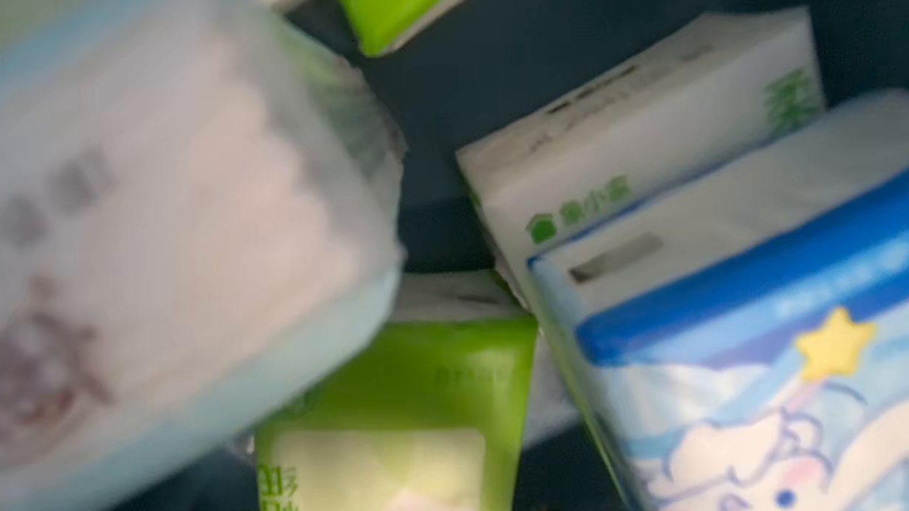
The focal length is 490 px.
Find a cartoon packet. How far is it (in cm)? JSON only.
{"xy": [800, 314], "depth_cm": 5.9}
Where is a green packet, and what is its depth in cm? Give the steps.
Position in the image: (389, 454)
Opposite edges: (256, 451), (520, 448)
Span in pixels = √((520 - 256)² + (451 - 448)²) = 264 px
True span ≈ 5.3 cm
Distance from the camera = focal length × true span / span in pixels = 490 × 5.3 / 264 = 9.8 cm
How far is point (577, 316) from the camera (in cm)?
6.6
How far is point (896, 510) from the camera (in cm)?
7.0
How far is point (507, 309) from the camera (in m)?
0.097
